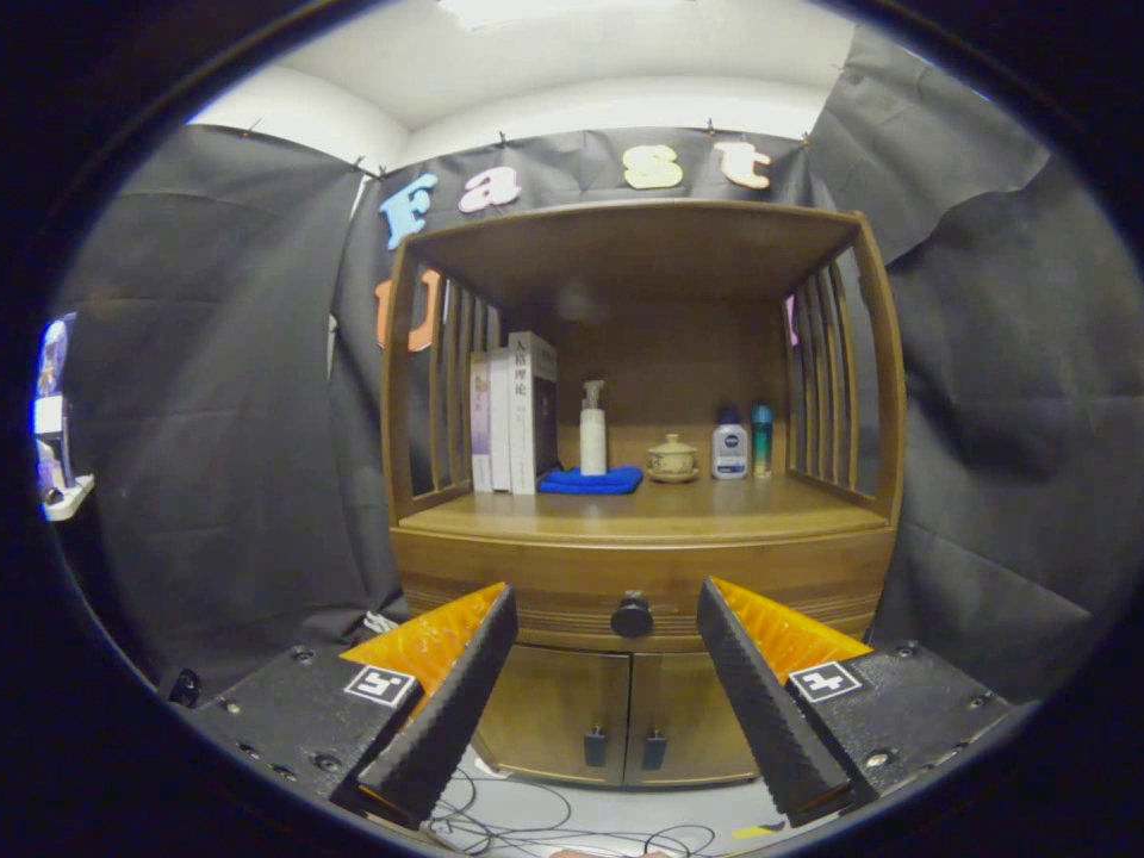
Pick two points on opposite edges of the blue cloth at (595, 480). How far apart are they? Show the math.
Real size ~ 14.4 cm
Edge pixels: (542, 480), (640, 480)
Apparent size = 640 - 542 = 98 px
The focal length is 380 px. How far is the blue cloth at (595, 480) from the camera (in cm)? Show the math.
Depth = focal length * real size / apparent size = 380 * 14.4 / 98 = 55.8 cm
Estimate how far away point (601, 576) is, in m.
0.334
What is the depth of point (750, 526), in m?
0.363
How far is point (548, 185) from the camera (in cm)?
101.3
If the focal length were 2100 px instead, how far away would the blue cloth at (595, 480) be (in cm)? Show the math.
Depth = focal length * real size / apparent size = 2100 * 14.4 / 98 = 308.6 cm
